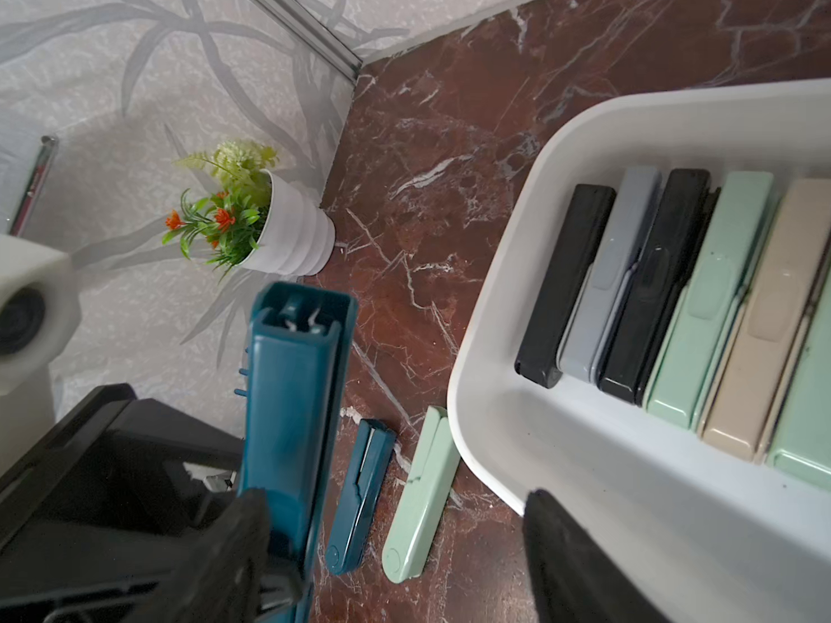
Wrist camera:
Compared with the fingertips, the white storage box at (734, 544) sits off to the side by 7 inches to the right.
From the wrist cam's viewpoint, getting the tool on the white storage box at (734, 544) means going down.
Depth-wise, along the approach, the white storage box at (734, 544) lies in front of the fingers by 3 inches.
